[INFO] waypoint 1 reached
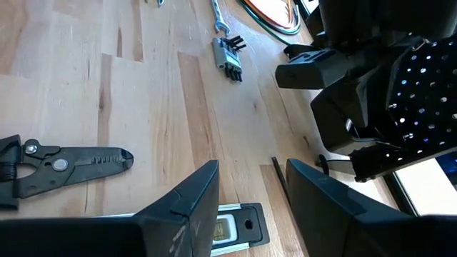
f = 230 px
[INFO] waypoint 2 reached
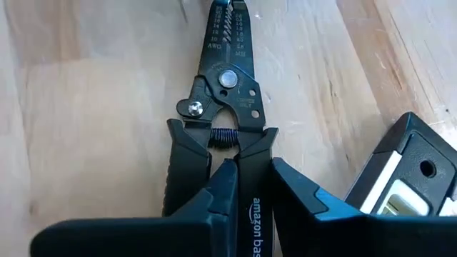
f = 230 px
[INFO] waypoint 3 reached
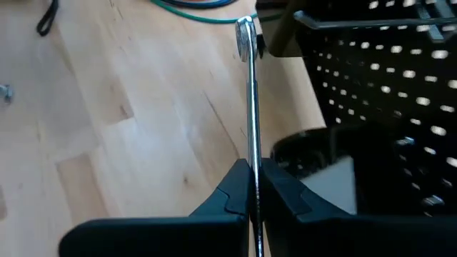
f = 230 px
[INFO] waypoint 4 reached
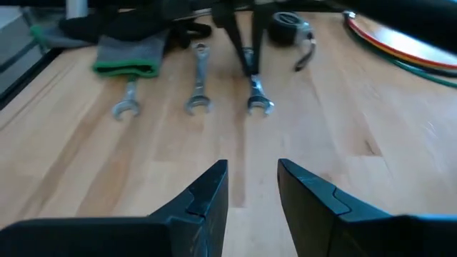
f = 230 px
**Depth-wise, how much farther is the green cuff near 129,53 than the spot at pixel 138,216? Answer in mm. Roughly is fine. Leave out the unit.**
109

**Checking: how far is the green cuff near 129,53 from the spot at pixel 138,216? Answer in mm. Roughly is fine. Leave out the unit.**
207

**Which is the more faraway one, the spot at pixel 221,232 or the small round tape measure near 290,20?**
small round tape measure near 290,20

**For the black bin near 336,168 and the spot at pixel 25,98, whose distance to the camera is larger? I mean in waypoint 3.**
spot at pixel 25,98

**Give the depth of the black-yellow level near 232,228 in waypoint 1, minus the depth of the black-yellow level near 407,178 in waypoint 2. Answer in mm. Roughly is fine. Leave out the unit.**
99

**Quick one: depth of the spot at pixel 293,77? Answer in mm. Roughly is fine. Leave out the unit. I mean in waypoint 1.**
193

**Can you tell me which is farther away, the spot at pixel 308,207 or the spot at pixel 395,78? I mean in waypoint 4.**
spot at pixel 395,78

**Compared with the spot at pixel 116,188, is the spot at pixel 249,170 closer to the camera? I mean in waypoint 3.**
yes

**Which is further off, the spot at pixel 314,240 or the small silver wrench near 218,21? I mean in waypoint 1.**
small silver wrench near 218,21

